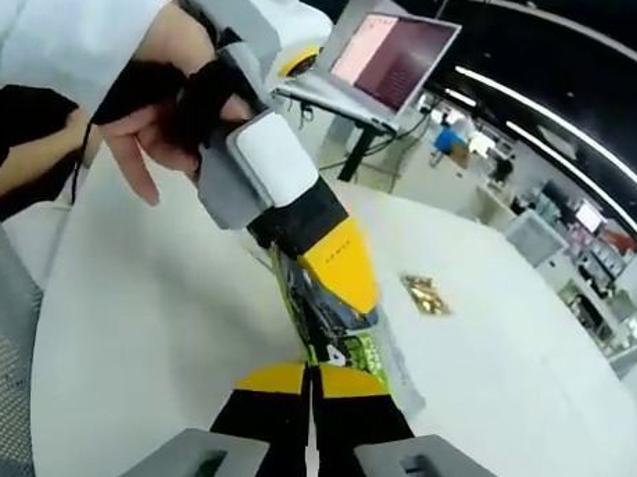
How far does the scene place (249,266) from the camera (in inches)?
9.68

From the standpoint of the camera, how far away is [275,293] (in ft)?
0.777

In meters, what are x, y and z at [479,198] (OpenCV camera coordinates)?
(1.423, -0.336, 2.297)

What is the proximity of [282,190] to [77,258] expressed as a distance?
17.2cm

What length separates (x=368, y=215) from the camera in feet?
1.506

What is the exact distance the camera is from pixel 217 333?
181 mm

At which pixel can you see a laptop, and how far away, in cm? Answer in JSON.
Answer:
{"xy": [380, 54], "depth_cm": 54.7}

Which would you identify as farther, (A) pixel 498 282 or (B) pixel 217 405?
(A) pixel 498 282

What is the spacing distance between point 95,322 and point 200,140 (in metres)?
0.130

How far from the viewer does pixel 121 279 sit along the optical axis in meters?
0.170

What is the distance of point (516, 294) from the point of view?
0.520 m

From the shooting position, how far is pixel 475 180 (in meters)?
2.271

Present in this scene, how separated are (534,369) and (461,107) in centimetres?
529.3

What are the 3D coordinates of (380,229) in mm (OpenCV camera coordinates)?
(95, -13, 439)

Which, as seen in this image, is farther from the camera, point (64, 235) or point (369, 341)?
point (64, 235)

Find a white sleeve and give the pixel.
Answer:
(34, 6)

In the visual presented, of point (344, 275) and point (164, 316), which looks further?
point (164, 316)

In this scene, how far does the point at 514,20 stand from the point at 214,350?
13.292 ft

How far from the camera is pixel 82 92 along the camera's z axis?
8.9 centimetres
